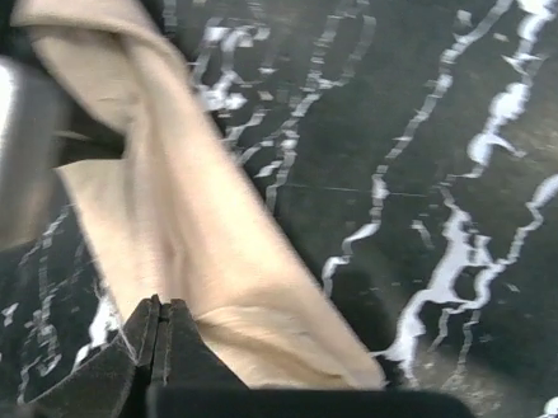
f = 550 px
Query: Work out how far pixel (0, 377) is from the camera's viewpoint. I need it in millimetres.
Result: approximately 333 mm
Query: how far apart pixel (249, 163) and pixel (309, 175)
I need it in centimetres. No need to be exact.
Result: approximately 3 cm
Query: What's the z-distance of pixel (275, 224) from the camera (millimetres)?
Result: approximately 243 mm
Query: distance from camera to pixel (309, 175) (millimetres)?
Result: approximately 237 mm
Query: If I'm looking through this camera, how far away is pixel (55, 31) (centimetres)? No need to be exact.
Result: approximately 26 cm
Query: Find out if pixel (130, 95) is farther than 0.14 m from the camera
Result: yes
